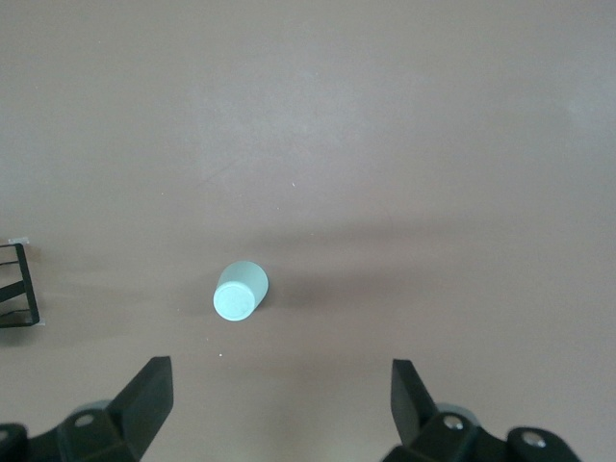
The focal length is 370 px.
- camera to the pale mint green cup at pixel (239,292) distance pls
In mm, please. Leave out the unit.
= 498
- Could you estimate how far point (102,79) is from the camera, in mm? Leave out the unit.
= 532
- camera to point (260,413) distance pls
In mm, please. Leave out the unit.
= 621
- How much distance lies between point (470,192) and point (526,249), point to point, in mm? Leave out the unit.
= 130
